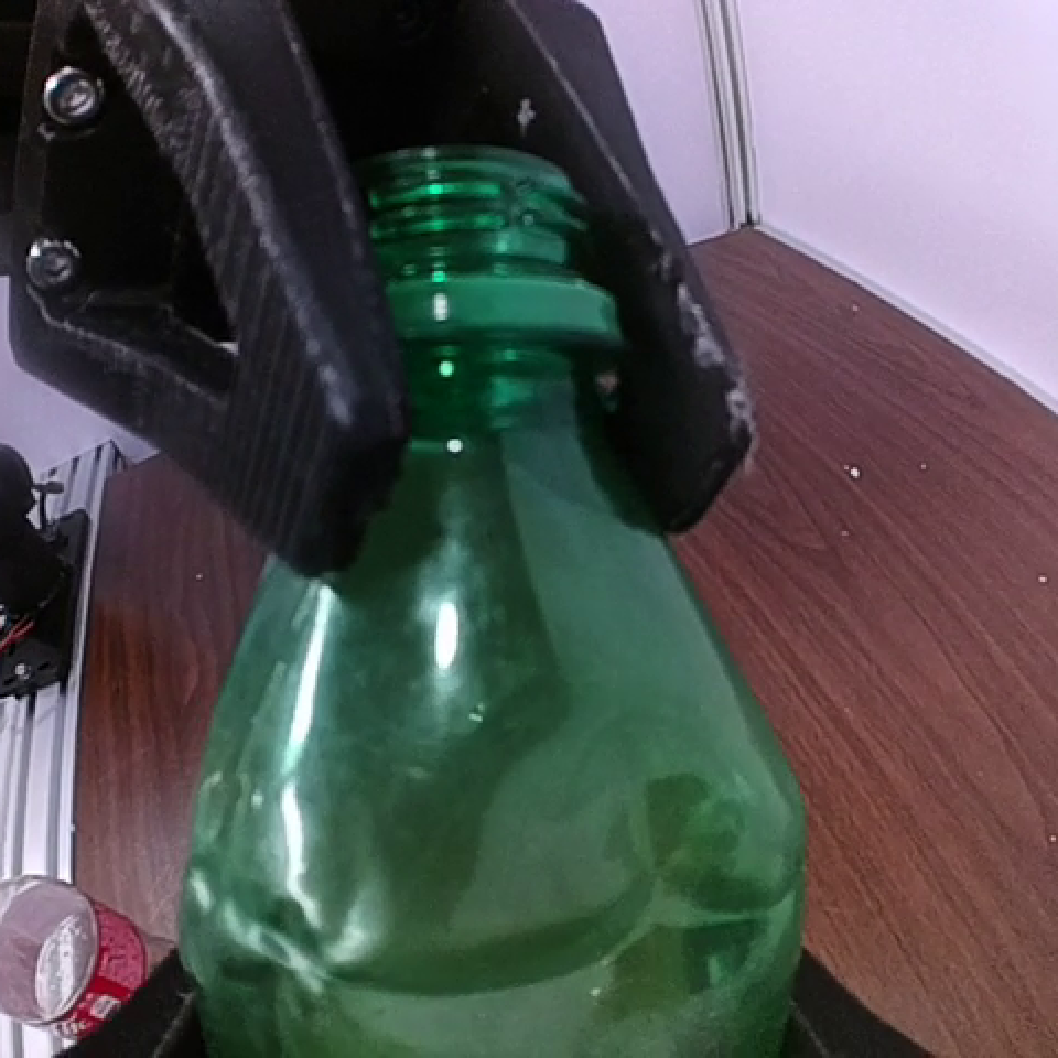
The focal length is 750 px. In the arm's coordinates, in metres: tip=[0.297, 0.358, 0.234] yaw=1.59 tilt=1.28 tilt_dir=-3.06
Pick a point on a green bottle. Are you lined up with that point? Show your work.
Green bottle: at (501, 810)
Going straight down, the gripper lands at: (487, 925)
Offset right in the image ≈ 0.013 m
Offset up in the image ≈ -0.009 m, after correcting for the viewing angle (in raw pixels, the point is above the landing spot)
Image right, in the arm's axes = (cos(yaw), sin(yaw)) = (cos(1.59), sin(1.59)) = (-0.019, 1.000)
Image up, in the arm's axes = (-sin(yaw), cos(yaw)) = (-1.000, -0.019)
Move = offset right × image right + offset up × image up = 0.013 × (-0.019, 1.000) + (-0.009) × (-1.000, -0.019) = (0.009, 0.013) m
Target = tip + move = (0.297, 0.358) + (0.009, 0.013) = (0.306, 0.371) m
Distance to move = √(0.009² + 0.013²) = 0.016 m
Lined up (within 0.02 m)? 0.016 < 0.02, so yes
